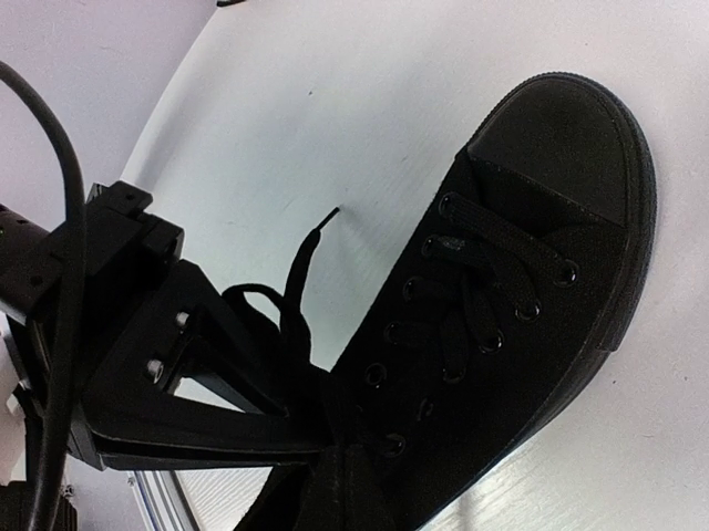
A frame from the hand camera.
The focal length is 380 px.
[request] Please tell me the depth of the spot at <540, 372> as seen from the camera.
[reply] Close to 4.4 in.
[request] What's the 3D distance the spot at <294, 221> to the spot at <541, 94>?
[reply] My estimate is 6.8 in.
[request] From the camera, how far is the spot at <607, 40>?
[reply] That's 5.3 in.
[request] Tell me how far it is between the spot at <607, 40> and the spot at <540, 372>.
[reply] That's roughly 6.4 in.
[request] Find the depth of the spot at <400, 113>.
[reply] The camera is 8.2 in from the spot at <400, 113>.
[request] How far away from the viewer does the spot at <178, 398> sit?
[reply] Depth: 4.0 in.
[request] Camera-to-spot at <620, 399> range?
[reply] Maybe 4.6 in.
